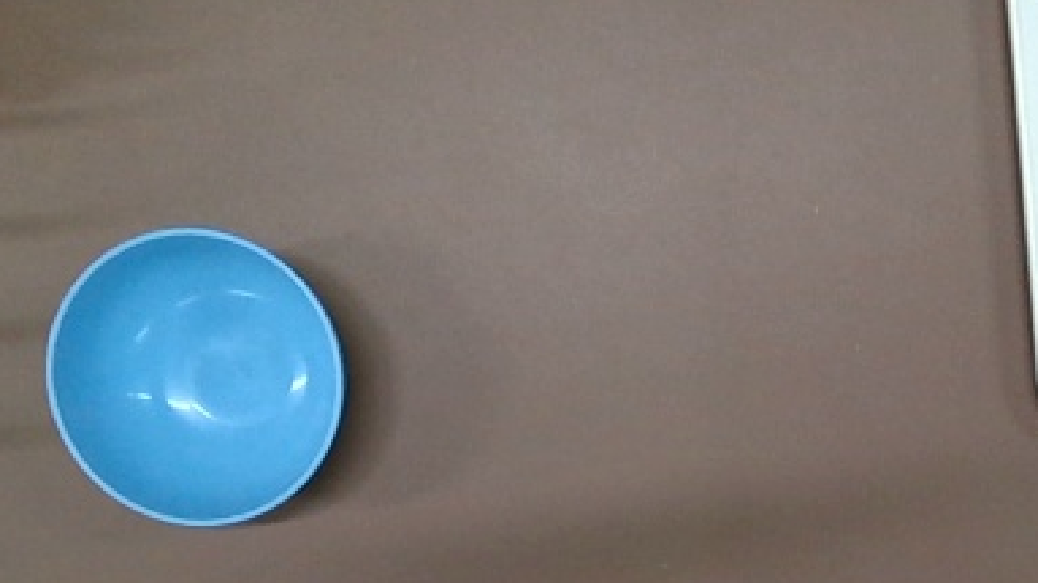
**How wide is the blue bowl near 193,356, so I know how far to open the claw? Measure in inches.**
5.2 in

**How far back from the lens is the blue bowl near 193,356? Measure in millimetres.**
512 mm

